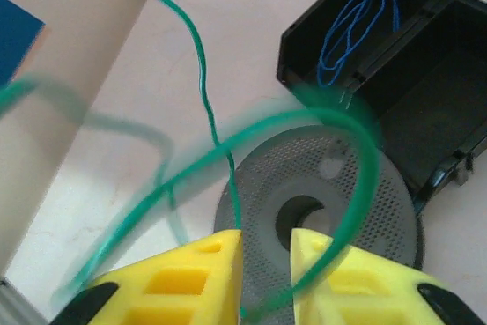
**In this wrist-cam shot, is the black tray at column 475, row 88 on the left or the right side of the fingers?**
right

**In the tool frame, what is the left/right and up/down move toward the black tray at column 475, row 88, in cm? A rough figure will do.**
right 22 cm and down 6 cm

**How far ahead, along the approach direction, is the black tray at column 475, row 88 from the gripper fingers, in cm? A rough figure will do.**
27 cm

